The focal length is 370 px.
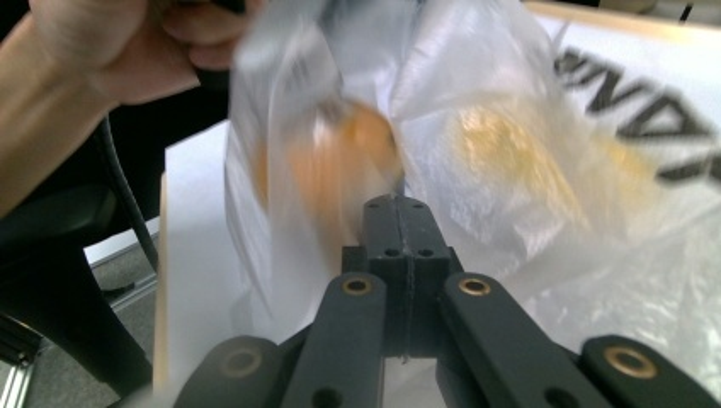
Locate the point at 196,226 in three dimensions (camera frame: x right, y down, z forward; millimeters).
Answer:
(-152, 22, 343)

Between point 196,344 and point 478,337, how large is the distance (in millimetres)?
242

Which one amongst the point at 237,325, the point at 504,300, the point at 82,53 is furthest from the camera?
the point at 237,325

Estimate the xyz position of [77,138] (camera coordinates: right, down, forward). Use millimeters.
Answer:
(-163, -38, 212)

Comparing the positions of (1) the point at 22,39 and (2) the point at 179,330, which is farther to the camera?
(2) the point at 179,330

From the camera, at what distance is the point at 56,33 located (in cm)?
15.6

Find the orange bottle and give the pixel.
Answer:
(340,160)

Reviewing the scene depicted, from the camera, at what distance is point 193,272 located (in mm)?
300

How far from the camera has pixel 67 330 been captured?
1.342 ft

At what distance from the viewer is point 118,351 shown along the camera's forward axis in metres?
0.45

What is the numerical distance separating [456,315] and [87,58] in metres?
0.19

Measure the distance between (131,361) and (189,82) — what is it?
1.406 feet

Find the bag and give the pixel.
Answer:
(526, 128)

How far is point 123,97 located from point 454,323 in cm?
20.7

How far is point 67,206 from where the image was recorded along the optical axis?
0.36 m

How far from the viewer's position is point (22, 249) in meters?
0.32

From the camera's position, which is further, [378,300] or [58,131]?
[58,131]

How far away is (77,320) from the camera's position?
0.41 m

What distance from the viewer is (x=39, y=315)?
15.01 inches
